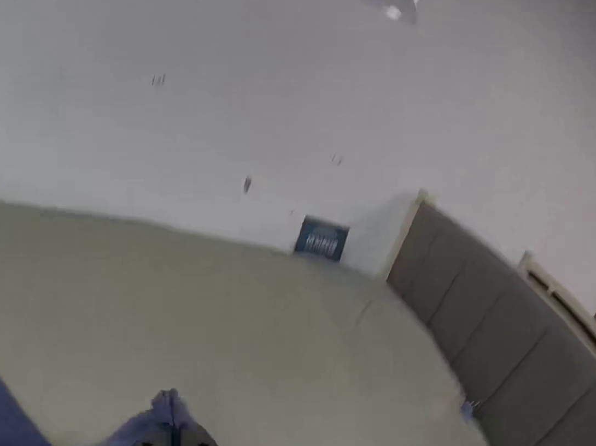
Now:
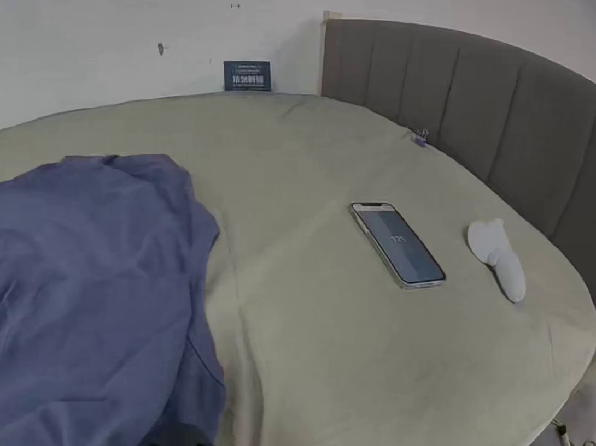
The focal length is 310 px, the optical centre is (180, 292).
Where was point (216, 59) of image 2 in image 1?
[298, 212]
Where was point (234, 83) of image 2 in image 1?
[306, 243]
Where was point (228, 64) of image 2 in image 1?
[307, 221]
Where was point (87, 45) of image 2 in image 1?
[172, 154]
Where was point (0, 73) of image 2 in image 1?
[74, 146]
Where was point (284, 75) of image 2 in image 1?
[357, 245]
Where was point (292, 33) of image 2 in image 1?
[381, 204]
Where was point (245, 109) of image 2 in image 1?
[313, 308]
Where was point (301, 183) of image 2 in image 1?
out of view
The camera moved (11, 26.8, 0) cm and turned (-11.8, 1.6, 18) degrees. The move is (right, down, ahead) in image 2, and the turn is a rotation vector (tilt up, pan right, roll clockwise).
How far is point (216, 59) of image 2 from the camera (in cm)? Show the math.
In image 1: (298, 212)
Lens distortion: too large to triangulate
Depth by eye: about 91.0 cm
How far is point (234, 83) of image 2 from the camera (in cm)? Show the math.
In image 1: (306, 243)
Lens distortion: too large to triangulate
Depth by eye: about 97.4 cm
